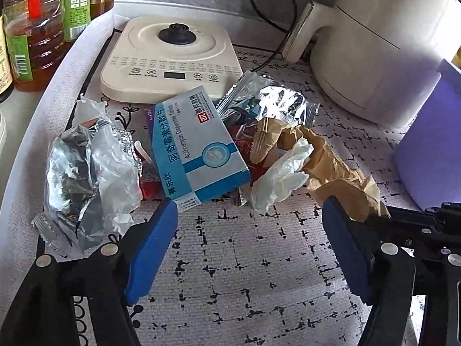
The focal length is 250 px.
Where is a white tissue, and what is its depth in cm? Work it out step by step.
Pixel: (285, 177)
Edges: (272, 165), (295, 190)
Size in pixels = sqrt((295 - 272)^2 + (190 - 165)^2) = 34 px
Actual size: about 2.5 cm
Distance from the camera = focal length * actual size / size in pixels = 250 * 2.5 / 34 = 18.4 cm
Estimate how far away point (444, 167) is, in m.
0.22
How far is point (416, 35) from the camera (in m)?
0.26
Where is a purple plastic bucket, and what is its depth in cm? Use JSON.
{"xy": [450, 155], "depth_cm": 21.1}
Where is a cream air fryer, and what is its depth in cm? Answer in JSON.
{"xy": [392, 23], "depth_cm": 26.2}
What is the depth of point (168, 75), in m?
0.26
